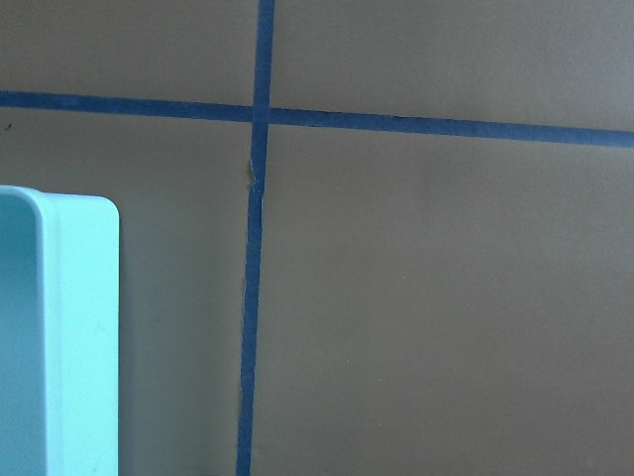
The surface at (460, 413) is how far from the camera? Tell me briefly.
It's roughly 321 millimeters from the lens.
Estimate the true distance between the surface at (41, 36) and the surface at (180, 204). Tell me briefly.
Roughly 135 millimeters in a straight line.
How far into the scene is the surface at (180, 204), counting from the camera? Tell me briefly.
300 millimeters or so.
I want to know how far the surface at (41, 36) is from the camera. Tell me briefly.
286 millimeters from the camera.
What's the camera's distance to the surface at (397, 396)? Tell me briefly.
The surface at (397, 396) sits about 319 millimeters away.
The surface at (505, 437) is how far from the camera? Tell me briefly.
Roughly 324 millimeters.
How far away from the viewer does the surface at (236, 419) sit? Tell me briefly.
Approximately 318 millimeters.
